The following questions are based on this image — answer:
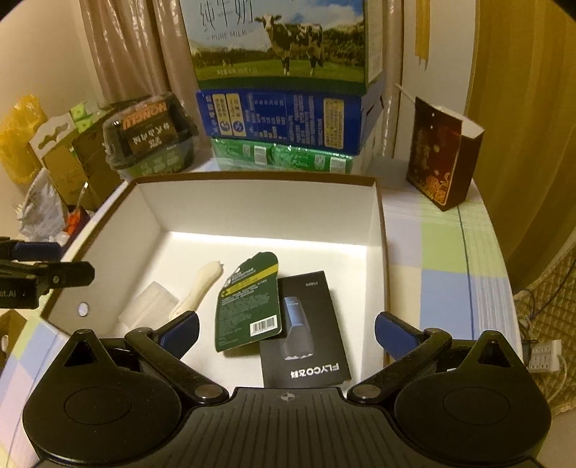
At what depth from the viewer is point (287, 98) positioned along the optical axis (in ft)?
1.080

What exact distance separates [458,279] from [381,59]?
336mm

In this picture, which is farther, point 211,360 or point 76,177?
point 76,177

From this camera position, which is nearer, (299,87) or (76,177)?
(299,87)

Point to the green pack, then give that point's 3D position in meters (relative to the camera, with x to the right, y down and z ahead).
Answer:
(248,306), at (-0.040, 0.063, 0.275)

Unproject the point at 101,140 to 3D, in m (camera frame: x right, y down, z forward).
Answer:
(-0.848, -0.482, 0.938)

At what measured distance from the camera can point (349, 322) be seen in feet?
0.967

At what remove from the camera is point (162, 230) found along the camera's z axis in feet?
1.376

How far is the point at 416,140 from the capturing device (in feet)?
1.252

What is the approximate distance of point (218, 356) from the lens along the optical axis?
278 mm

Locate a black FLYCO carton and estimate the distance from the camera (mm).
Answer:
(310, 356), 229 mm

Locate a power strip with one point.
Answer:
(544, 355)

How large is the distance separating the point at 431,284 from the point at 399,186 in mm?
213

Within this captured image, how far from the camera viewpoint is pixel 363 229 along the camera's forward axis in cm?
34.1

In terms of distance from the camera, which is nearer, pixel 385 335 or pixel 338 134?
pixel 385 335

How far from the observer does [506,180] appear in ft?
1.472

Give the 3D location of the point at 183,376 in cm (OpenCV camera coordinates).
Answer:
(-2.8, 3.5, 6.2)

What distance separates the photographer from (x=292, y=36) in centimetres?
25.2

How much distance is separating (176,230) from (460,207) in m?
0.493

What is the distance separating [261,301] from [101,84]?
6.398 feet
